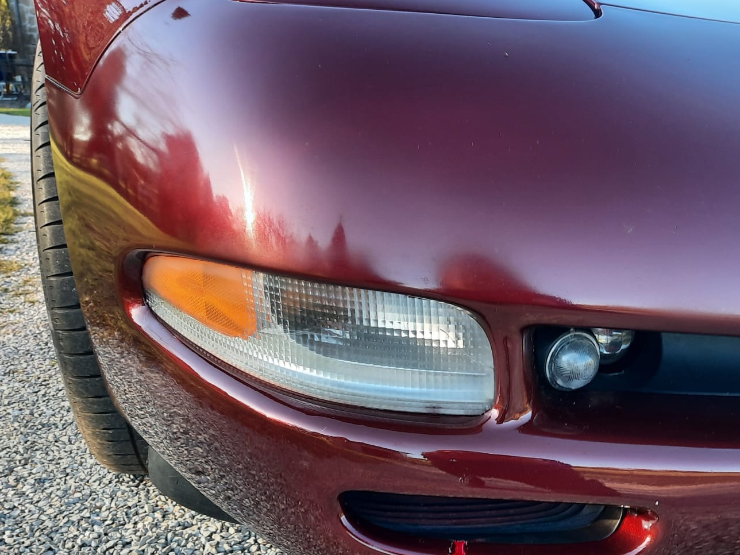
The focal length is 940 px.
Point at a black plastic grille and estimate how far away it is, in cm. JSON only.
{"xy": [483, 517], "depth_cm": 81.0}
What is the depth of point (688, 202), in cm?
74.2
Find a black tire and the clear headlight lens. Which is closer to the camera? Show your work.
Black tire: at (70, 318), depth ≈ 105.2 cm
Clear headlight lens: at (327, 335), depth ≈ 74.5 cm
Depths: 74.5 < 105.2
Closer to the camera: clear headlight lens
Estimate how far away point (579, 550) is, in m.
0.809
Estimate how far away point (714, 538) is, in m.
0.804
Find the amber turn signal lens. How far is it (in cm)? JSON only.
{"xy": [205, 292], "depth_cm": 75.9}
